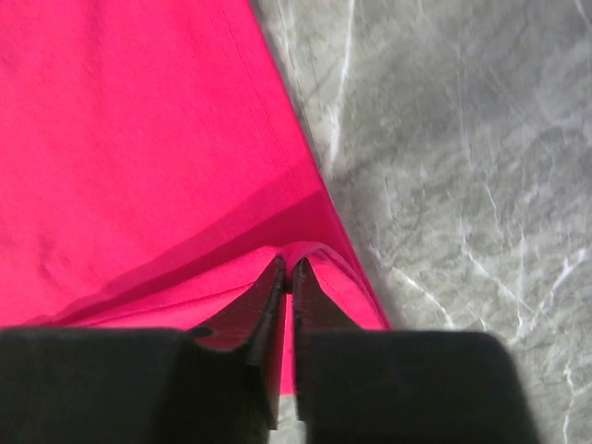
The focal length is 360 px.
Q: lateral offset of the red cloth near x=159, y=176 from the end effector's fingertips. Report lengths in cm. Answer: Looks like 7.0 cm left.
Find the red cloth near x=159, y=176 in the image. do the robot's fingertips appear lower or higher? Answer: In the image, the robot's fingertips appear lower than the red cloth near x=159, y=176.
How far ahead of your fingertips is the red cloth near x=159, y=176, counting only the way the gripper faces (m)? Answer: About 0.056 m, forward only.
